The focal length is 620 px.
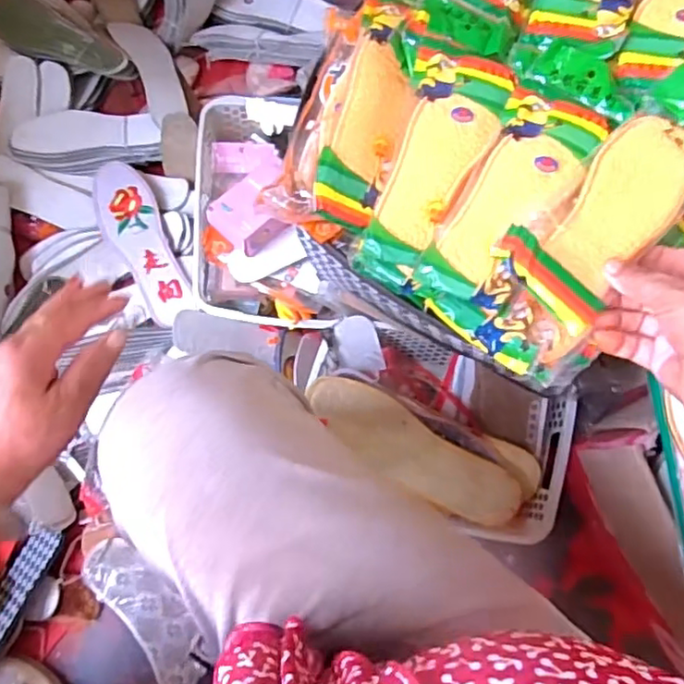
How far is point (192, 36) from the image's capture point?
0.879m

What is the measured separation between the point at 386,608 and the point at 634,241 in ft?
0.937

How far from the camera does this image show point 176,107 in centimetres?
82.2

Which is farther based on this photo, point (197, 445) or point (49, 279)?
point (49, 279)

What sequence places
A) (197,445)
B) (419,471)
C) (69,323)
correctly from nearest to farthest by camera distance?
(197,445) < (69,323) < (419,471)

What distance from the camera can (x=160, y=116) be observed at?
809mm

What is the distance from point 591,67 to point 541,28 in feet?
0.182

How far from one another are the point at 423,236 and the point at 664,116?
19.8 centimetres

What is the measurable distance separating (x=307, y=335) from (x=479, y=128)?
0.375 m

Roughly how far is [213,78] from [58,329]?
67.7 centimetres

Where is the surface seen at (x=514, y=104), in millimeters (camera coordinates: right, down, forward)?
(134, -185, 477)

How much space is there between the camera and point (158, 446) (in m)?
0.318

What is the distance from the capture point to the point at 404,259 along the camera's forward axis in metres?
0.473

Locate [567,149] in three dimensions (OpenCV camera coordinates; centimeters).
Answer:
(16.8, -14.4, 46.0)

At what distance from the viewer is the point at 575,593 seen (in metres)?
0.749

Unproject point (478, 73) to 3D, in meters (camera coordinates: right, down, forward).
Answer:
(0.108, -0.214, 0.485)

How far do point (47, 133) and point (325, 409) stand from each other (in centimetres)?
55.4

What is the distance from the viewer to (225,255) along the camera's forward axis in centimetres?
74.1

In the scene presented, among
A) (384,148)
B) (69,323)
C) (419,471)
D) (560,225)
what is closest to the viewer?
(69,323)

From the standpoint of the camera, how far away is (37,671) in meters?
0.724

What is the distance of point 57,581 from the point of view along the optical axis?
2.424ft

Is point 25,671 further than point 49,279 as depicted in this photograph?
No

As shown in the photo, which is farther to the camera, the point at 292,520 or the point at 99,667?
the point at 99,667
